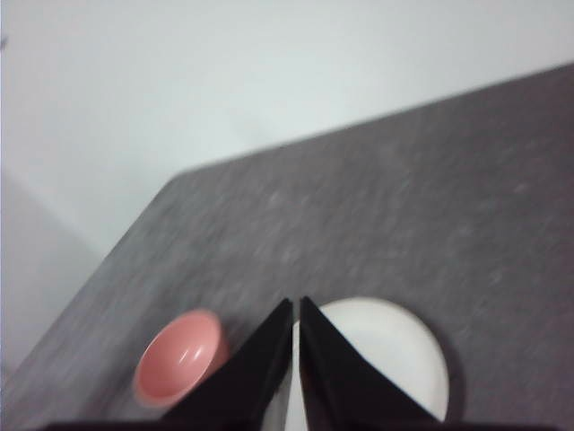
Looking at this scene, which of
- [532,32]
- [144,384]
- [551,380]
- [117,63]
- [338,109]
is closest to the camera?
[551,380]

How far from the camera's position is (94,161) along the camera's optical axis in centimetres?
116.5

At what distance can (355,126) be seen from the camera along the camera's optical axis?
0.820 m

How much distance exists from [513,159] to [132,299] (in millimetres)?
664

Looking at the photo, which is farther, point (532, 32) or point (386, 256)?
point (532, 32)

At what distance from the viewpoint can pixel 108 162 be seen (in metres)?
1.151

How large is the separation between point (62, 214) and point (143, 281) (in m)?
0.602

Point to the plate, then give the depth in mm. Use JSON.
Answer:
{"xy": [395, 351], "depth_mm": 419}

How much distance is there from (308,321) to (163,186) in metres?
1.067

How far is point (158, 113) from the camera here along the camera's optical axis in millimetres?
974

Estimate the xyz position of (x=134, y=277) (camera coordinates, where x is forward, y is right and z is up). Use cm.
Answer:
(80.3, -31.7, -12.6)

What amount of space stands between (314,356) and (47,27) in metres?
1.067

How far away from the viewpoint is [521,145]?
1.802 feet

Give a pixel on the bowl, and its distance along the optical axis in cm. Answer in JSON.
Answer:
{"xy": [178, 366], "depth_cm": 53.9}

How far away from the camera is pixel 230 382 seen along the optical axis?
3.02 inches

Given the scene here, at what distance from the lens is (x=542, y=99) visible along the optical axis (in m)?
0.599

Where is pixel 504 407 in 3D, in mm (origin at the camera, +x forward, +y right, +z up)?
(336, 174, -160)

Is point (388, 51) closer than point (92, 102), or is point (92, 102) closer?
point (388, 51)

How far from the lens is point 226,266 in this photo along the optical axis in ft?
2.226
